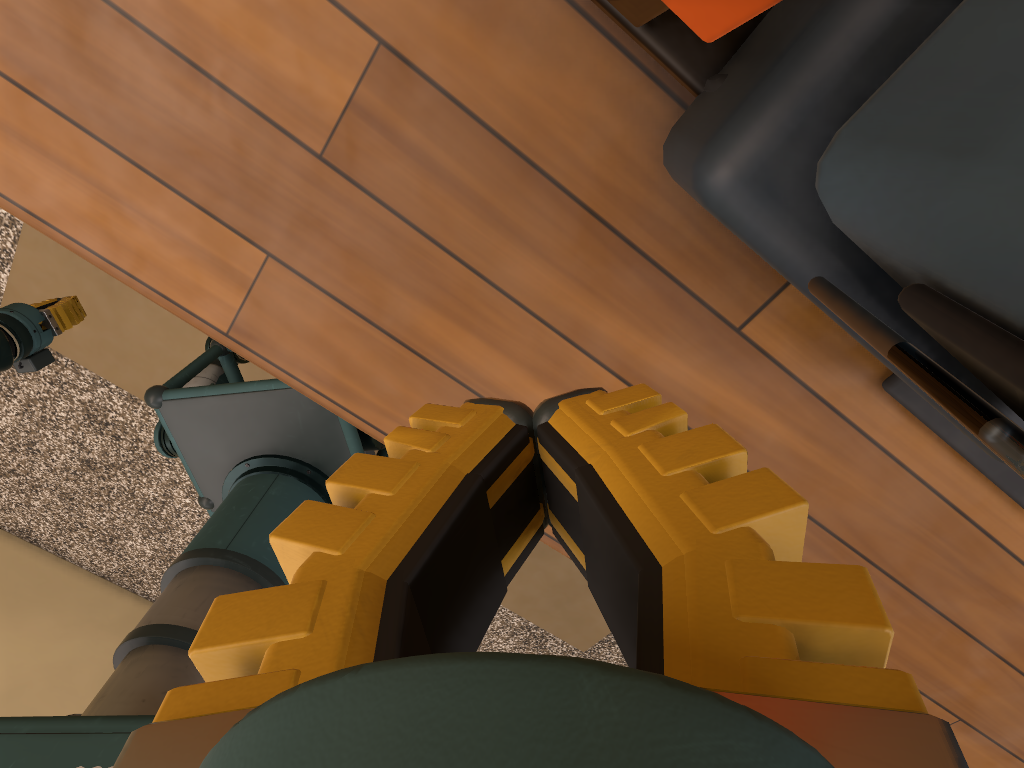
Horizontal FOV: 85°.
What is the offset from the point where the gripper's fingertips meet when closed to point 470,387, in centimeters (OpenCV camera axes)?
(-3.0, -1.8, 21.1)

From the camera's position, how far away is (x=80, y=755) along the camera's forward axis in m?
0.398

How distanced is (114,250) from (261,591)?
12.06 inches

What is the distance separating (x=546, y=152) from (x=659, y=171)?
0.054 metres

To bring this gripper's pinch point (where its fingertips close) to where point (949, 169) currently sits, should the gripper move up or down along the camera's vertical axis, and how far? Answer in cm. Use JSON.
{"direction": "up", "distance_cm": 6.2}

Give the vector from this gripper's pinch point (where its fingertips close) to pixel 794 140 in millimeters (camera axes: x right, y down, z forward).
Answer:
(81, -95, 56)

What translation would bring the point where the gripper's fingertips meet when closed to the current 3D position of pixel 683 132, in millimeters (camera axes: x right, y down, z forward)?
(61, -118, 101)

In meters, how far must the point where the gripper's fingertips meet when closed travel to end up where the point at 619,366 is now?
0.206

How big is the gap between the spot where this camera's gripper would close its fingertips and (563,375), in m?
0.205

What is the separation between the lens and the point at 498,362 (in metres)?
0.318

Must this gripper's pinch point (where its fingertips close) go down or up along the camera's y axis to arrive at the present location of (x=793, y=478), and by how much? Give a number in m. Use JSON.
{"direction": "down", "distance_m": 0.037}

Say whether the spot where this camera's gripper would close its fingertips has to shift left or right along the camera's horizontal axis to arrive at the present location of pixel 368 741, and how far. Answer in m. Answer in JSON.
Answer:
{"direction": "left", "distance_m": 0.016}

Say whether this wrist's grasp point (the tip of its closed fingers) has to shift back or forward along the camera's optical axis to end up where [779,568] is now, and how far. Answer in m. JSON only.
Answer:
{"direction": "back", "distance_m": 0.049}

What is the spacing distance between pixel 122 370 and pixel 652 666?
1.627m

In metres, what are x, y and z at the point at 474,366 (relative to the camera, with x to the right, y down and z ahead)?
(-0.021, -0.010, 0.320)

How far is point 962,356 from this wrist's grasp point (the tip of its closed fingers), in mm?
94

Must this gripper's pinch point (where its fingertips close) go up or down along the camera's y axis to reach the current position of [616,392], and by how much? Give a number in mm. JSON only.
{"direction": "up", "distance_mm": 19}

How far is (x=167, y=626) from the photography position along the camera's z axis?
599mm

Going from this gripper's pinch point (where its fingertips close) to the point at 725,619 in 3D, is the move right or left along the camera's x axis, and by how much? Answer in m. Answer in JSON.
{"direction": "right", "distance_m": 0.018}

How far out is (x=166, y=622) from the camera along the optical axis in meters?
0.606
